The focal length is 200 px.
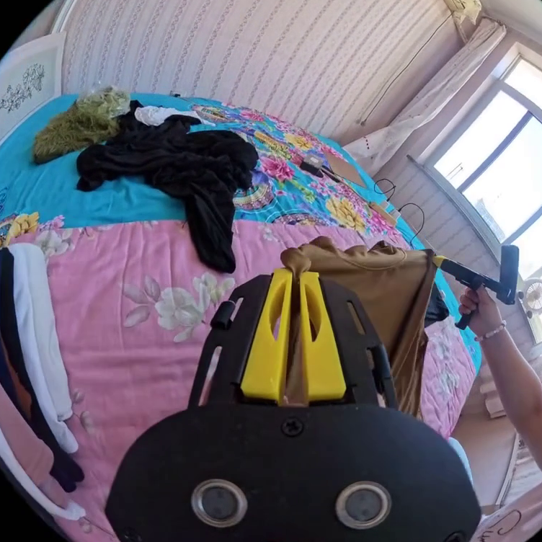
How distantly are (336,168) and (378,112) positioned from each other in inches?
42.58

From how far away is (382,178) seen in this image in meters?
1.823

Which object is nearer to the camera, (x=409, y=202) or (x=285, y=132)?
(x=285, y=132)

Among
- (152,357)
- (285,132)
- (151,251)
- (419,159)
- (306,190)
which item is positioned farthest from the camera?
(419,159)

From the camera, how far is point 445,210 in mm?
1321

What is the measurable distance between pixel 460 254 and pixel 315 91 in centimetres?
182.8

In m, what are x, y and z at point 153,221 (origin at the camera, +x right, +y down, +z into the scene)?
(-0.288, -0.116, 0.443)

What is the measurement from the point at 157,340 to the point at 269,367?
0.329 meters

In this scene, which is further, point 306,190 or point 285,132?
point 285,132

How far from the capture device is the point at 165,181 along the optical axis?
19.84 inches

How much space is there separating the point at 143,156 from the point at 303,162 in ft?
2.307

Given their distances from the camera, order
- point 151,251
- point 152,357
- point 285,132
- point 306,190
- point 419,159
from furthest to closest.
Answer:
point 419,159
point 285,132
point 306,190
point 151,251
point 152,357

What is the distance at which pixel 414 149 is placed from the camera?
1.459m

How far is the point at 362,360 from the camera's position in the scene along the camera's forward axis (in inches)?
2.60

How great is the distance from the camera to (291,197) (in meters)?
0.747

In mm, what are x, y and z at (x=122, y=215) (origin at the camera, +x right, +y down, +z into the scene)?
(-366, -130, 418)

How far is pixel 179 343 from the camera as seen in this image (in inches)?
13.05

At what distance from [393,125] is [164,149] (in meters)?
1.976

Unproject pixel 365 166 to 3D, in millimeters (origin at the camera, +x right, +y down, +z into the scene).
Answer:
(894, -1035, 1683)

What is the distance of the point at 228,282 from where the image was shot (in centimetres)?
43.5

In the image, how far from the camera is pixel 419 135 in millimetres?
1363

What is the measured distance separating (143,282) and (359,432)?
1.377ft

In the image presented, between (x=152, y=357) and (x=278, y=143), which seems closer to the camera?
(x=152, y=357)
